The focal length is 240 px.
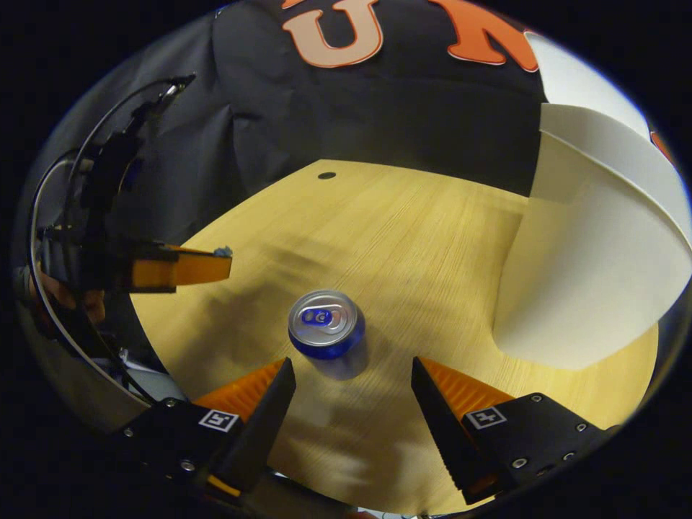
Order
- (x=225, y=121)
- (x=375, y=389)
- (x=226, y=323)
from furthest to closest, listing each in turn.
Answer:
1. (x=225, y=121)
2. (x=226, y=323)
3. (x=375, y=389)

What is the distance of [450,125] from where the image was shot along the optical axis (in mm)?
448

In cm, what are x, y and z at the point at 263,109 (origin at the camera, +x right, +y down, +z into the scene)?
(-27.4, -56.3, 57.4)

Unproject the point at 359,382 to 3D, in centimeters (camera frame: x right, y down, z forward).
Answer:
(1.5, 16.0, 23.1)

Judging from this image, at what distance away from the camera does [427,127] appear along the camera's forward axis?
489mm

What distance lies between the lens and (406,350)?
253 millimetres

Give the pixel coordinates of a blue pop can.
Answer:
(326, 331)

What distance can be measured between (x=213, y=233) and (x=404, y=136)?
1.915ft

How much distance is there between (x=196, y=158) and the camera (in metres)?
0.703

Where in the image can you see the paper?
(222,251)

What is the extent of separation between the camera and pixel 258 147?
0.691 meters

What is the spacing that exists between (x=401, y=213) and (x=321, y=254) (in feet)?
0.617

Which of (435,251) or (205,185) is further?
(205,185)

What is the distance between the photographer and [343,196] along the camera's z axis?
1.747ft

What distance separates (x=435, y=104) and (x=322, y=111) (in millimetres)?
354

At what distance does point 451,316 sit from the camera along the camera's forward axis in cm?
27.8

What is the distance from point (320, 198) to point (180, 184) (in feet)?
2.241

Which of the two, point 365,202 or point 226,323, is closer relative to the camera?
point 226,323

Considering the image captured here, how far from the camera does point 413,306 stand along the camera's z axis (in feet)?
0.981
